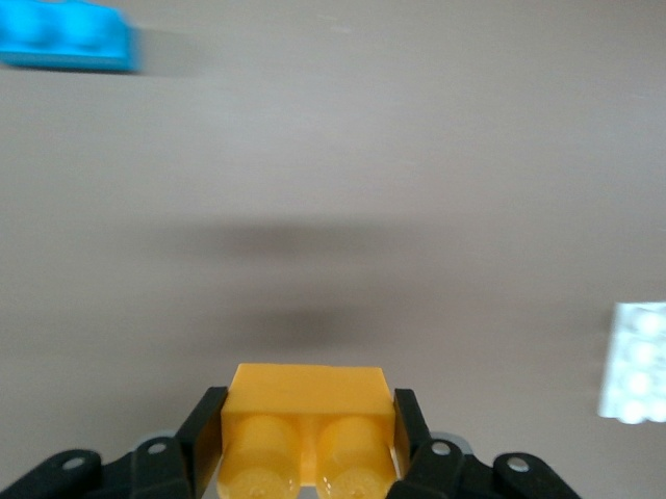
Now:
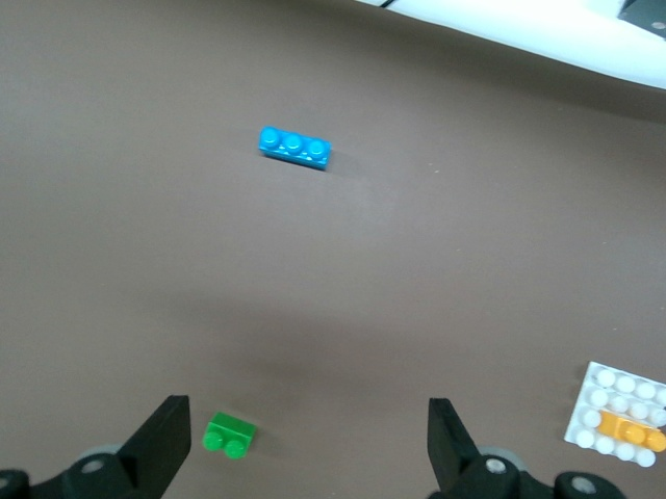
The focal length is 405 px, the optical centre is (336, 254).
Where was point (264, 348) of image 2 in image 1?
[135, 395]
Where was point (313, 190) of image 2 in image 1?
[128, 115]
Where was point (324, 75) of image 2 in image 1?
out of view
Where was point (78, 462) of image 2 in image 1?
on the gripper
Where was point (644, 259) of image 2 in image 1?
out of view
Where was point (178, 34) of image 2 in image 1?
out of view
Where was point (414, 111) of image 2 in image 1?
out of view
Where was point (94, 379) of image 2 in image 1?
out of view
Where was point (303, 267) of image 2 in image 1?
[154, 255]
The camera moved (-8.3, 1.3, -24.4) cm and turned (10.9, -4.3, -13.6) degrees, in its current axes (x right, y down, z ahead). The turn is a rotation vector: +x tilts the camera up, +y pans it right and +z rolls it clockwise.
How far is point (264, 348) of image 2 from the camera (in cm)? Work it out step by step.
Same point in image 1: (135, 395)
Lens distortion: small
Without the rotation = (135, 395) rotated by (-10.9, 4.3, 13.6) degrees = (121, 429)
Shift in x = 121 − 264 = -143 px
Pixels from centre = 121 − 336 = -215 px
Depth = (focal length × move right − pixels from centre × move ahead) ÷ shift = (405 × (-8.3) − (-215) × (-24.4)) ÷ (-143) = (-3361.5 − 5246) ÷ (-143) = -8607.5 ÷ (-143) = 60.2 cm
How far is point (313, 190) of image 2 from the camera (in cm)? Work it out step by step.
Same point in image 1: (128, 115)
Lens distortion: small
Without the rotation = (128, 115) rotated by (-10.9, 4.3, 13.6) degrees = (201, 162)
Shift in x = 201 − 313 = -112 px
Pixels from centre = 201 − 336 = -135 px
Depth = (focal length × move right − pixels from centre × move ahead) ÷ shift = (405 × (-8.3) − (-135) × (-24.4)) ÷ (-112) = (-3361.5 − 3294) ÷ (-112) = -6655.5 ÷ (-112) = 59.4 cm
